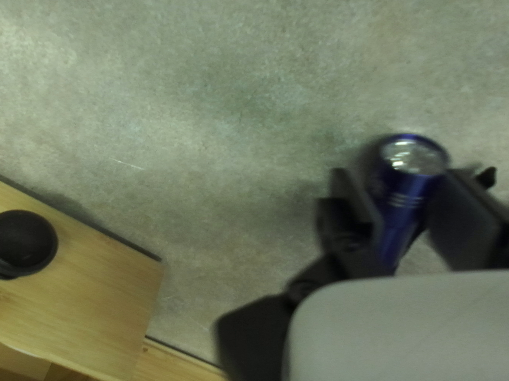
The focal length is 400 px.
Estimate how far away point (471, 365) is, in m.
0.063
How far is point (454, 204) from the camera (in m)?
0.136
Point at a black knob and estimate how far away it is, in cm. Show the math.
Pixel: (19, 238)
Edges: (10, 210), (26, 275)
Apparent size = sqrt((26 - 10)**2 + (275 - 210)**2) = 67 px
Actual size ~ 3.0 cm
Depth = focal length * actual size / apparent size = 400 * 3.0 / 67 = 17.9 cm
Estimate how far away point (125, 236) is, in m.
0.234
